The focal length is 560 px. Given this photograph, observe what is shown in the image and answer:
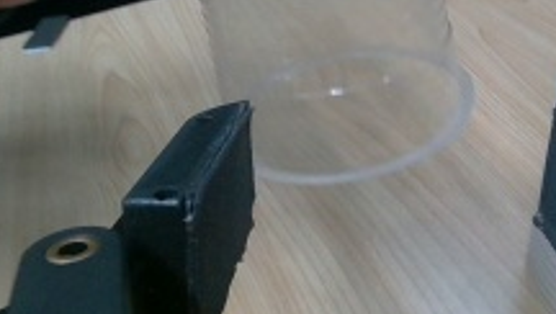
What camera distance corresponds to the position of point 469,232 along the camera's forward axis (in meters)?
0.23

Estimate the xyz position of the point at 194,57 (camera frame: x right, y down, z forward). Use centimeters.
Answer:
(-5.4, -6.6, 37.7)

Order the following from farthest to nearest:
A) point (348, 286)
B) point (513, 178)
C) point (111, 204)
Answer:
point (111, 204)
point (513, 178)
point (348, 286)

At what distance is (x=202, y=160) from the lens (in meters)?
0.08

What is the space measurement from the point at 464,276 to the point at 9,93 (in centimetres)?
30.4

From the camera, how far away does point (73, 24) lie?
17.33 inches

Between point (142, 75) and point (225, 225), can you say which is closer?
point (225, 225)

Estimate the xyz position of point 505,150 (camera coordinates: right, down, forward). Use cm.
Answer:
(11.3, -0.3, 26.6)

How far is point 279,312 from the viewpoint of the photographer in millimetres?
222

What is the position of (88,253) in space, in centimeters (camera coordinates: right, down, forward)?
(-2.1, 1.1, 6.8)

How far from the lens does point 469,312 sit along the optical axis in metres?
0.21

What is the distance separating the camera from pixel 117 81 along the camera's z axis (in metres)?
0.37

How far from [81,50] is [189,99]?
0.11 m

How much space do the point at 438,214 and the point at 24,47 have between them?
0.33 meters

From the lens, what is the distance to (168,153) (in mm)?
83

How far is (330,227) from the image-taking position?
0.25 metres

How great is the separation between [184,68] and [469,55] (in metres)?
0.18

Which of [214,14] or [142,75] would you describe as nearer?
[214,14]

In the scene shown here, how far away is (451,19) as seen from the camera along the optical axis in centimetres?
36.8

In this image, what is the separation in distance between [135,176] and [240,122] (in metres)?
0.21

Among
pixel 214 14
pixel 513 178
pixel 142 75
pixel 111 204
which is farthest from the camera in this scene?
pixel 142 75

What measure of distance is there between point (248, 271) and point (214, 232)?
165 millimetres

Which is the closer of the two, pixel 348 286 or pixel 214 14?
pixel 214 14
